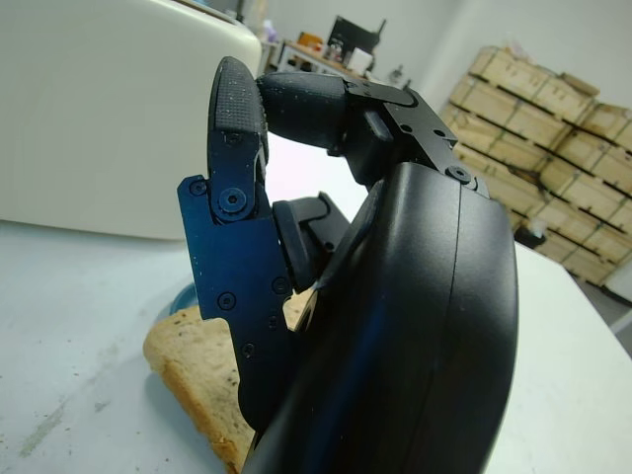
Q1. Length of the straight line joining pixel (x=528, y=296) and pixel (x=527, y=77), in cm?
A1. 286.5 cm

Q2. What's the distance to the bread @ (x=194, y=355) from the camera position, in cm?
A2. 16.1 cm

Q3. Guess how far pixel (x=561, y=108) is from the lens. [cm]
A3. 241.6 cm

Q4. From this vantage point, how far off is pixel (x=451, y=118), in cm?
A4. 296.8 cm

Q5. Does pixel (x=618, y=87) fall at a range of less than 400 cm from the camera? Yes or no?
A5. yes

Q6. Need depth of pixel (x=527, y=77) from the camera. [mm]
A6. 2451 mm

